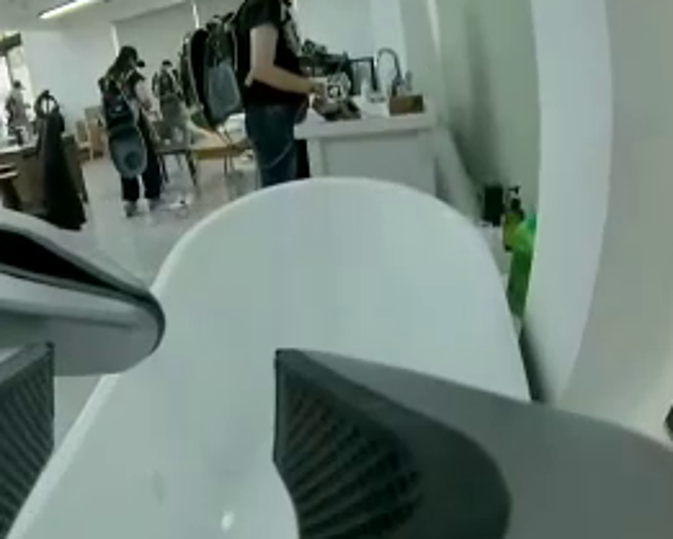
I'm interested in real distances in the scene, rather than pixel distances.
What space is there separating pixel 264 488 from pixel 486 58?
1355 millimetres

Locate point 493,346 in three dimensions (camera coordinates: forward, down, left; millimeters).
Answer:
(700, 130, -260)

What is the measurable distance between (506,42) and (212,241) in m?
0.963

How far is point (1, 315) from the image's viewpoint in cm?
9.3

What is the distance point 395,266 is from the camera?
104.8 centimetres

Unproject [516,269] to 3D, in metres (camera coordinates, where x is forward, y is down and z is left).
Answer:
(0.892, 0.011, -0.384)

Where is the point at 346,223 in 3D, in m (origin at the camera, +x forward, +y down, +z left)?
(1.078, -0.120, -0.029)

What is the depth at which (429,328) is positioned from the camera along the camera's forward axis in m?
0.956

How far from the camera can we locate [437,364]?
900 millimetres

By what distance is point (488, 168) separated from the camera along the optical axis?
1389 mm

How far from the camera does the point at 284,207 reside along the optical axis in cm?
105.4

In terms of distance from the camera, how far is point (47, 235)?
12.8cm

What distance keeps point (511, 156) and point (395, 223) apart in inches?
16.92

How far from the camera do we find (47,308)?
10.4 cm

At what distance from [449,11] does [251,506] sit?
5.834ft

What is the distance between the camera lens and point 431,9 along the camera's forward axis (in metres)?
1.680

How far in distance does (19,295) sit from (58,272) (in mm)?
34

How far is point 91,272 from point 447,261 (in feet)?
2.817
